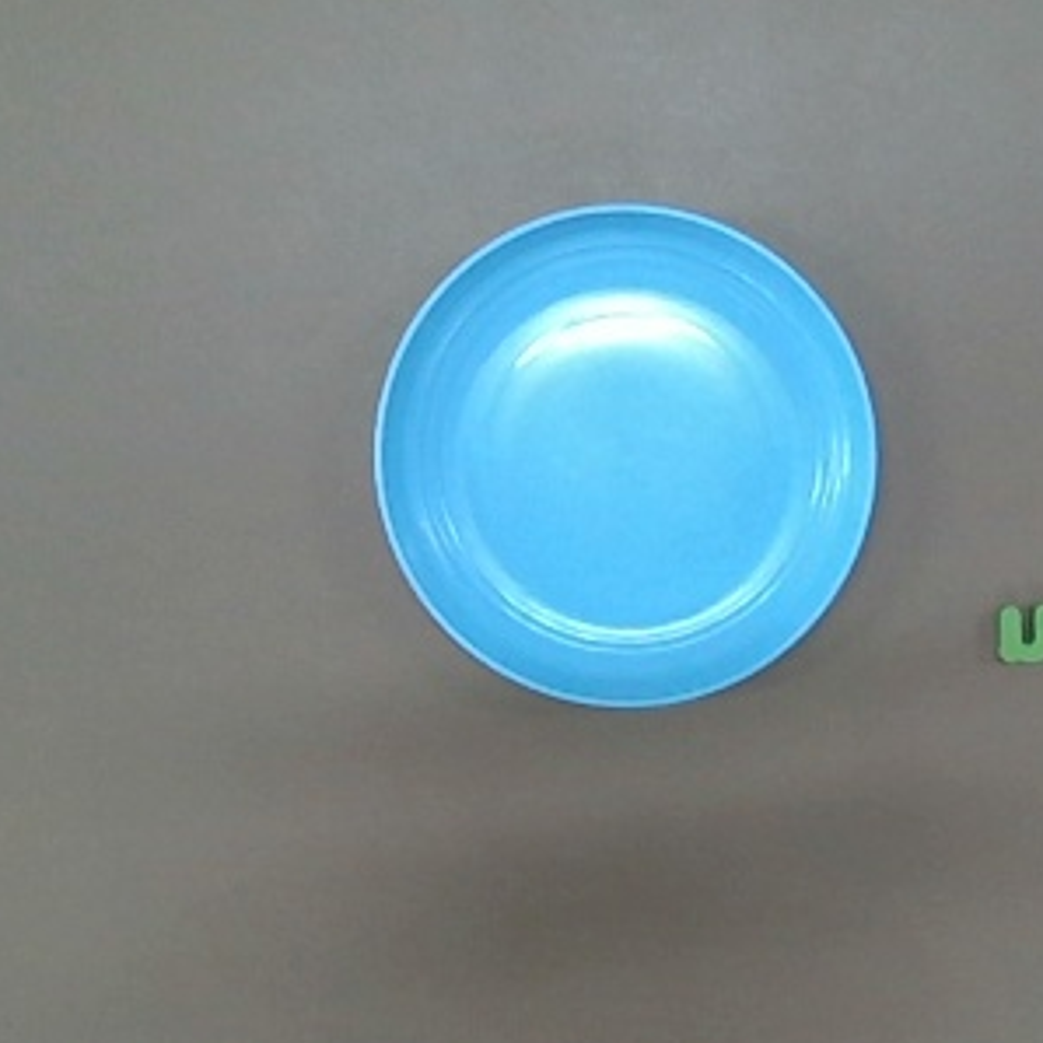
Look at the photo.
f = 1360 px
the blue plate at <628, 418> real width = 196 millimetres
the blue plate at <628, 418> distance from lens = 550 millimetres
